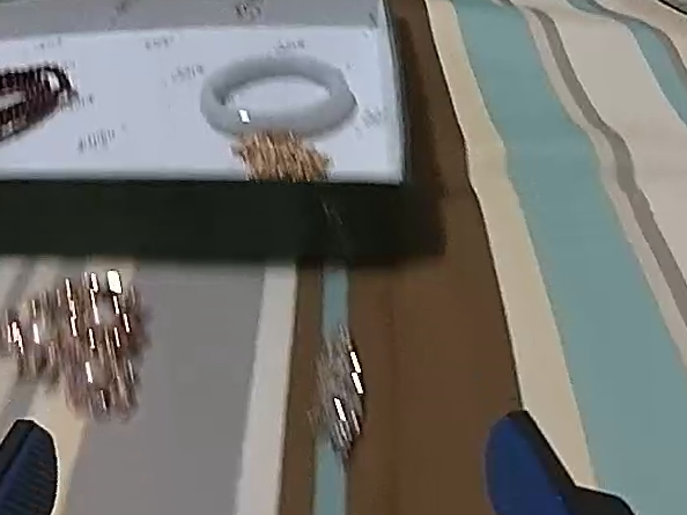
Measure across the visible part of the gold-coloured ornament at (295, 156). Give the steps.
True size: about 3.7 cm
Edge pixels: (237, 156), (327, 156)
Size in pixels = 327 - 237 = 90 px
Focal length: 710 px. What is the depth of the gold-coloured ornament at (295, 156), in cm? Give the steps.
Distance from the camera = focal length * true size / size in pixels = 710 * 3.7 / 90 = 29.2 cm
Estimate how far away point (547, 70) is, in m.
0.343
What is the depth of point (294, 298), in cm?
22.8
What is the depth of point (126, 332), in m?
0.212
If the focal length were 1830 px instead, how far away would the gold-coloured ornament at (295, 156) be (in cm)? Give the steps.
Distance from the camera = focal length * true size / size in pixels = 1830 * 3.7 / 90 = 75.2 cm
